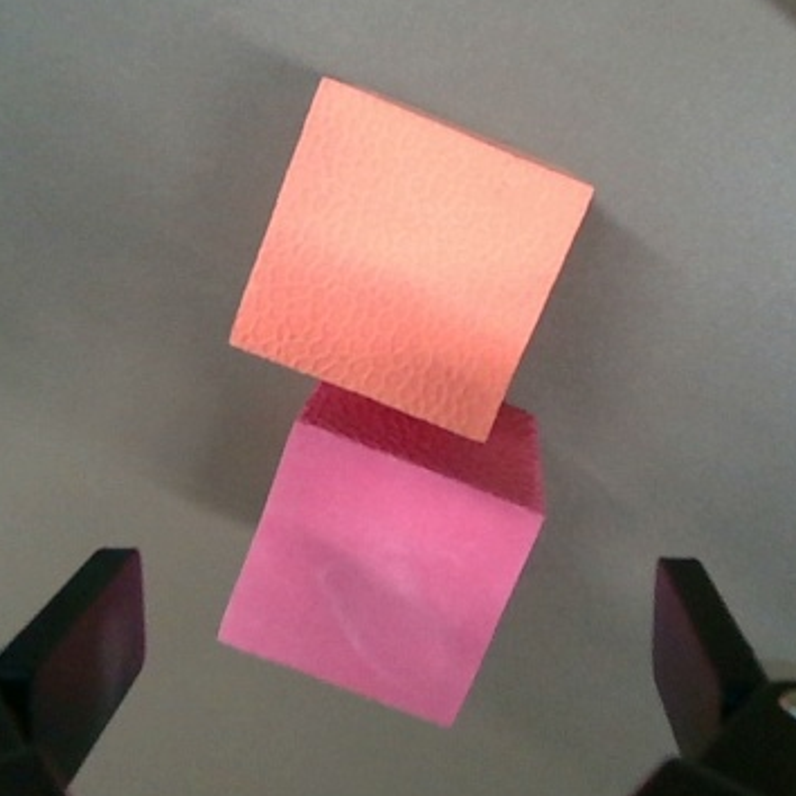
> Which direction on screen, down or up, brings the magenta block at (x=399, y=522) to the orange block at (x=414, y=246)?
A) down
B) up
B
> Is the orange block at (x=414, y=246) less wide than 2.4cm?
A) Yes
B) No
B
